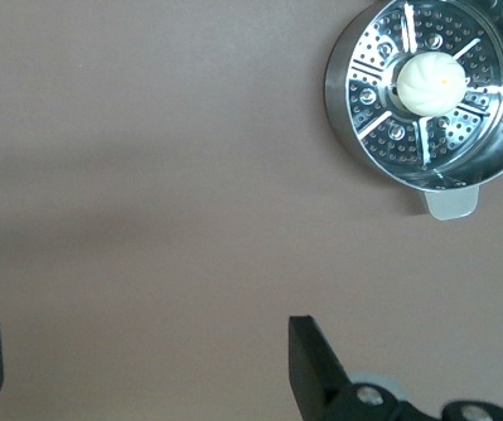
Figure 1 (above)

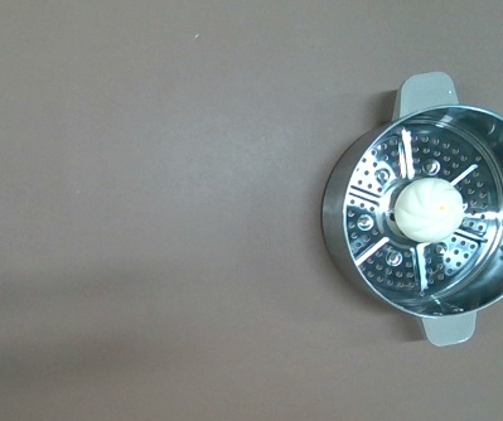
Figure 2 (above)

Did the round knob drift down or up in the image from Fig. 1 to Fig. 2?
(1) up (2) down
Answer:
(2) down
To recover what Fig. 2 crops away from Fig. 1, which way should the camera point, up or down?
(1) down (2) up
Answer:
(1) down
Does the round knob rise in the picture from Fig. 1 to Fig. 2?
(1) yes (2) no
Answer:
(2) no
